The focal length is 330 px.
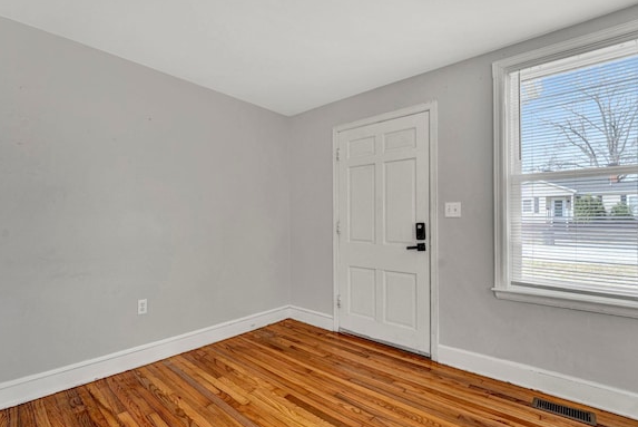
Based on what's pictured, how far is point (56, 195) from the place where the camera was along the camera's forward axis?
7.30 ft

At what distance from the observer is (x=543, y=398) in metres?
2.23

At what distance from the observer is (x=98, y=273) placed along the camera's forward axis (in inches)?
95.0

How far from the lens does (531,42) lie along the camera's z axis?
2398mm

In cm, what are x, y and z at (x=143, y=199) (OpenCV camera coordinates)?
(-148, -12, 267)

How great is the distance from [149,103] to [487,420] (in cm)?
335

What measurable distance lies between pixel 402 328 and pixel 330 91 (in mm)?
2371

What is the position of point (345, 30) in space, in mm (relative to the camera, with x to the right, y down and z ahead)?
(178, -1255, 2267)

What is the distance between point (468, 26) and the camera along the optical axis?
224 centimetres

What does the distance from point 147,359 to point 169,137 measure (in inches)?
74.9

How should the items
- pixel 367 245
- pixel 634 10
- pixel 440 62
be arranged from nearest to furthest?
pixel 634 10, pixel 440 62, pixel 367 245

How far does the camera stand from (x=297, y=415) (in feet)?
6.56

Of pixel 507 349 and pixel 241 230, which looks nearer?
pixel 507 349

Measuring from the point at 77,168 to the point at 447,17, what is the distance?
2757 millimetres

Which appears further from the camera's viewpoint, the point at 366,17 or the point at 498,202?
the point at 498,202

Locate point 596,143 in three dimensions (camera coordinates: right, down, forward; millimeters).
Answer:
(1785, -453, 2199)

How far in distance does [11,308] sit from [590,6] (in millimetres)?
4074

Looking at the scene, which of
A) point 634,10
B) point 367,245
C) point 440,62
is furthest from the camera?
point 367,245

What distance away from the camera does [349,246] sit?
3419 mm

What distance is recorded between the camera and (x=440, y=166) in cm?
280

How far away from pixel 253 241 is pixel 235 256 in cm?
28

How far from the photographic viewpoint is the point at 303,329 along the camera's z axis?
3.55 m

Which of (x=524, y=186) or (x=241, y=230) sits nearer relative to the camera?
(x=524, y=186)
